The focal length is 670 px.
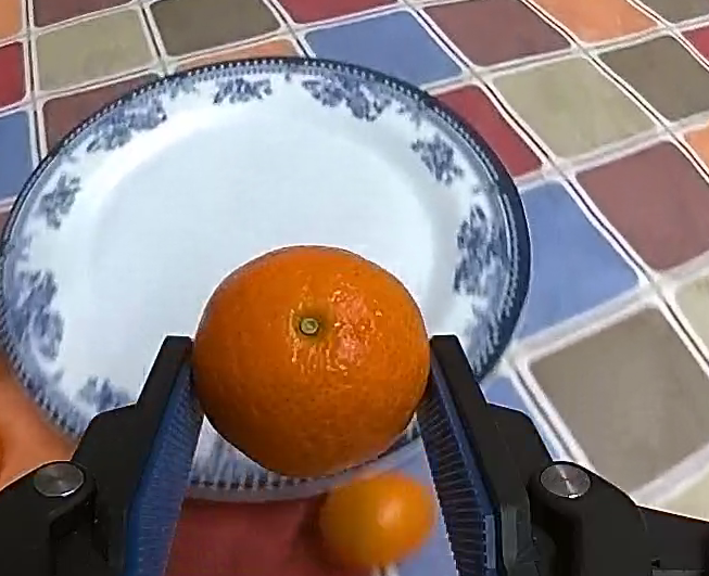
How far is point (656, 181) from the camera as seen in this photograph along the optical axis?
30.5cm

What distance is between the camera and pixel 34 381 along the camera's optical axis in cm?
22.6

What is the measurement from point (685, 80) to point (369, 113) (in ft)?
0.65

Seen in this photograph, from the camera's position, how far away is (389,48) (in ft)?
1.17

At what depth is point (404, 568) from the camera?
207 millimetres

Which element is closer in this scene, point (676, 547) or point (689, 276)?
point (676, 547)

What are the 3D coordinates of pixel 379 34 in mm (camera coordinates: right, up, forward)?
(16, 146, 367)

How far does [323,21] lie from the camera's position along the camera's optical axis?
0.37m

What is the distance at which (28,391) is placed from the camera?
0.731 ft

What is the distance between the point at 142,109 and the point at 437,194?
150mm

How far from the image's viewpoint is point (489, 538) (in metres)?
0.07

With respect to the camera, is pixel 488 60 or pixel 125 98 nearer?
pixel 125 98

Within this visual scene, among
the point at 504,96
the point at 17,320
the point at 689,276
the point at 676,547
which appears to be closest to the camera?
the point at 676,547

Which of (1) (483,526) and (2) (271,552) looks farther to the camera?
(2) (271,552)

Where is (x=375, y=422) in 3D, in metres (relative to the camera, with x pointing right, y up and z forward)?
(0.003, -0.022, 0.105)

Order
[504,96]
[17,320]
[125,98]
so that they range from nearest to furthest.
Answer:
1. [17,320]
2. [125,98]
3. [504,96]

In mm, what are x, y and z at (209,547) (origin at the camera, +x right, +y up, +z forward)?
(-47, -88, 209)

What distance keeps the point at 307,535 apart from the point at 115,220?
0.16 metres

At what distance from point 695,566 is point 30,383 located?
22.2 centimetres

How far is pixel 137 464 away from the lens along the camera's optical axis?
84 millimetres

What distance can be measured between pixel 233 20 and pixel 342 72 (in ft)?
0.32

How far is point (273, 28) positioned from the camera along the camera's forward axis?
368 mm

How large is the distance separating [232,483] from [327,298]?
0.13 meters
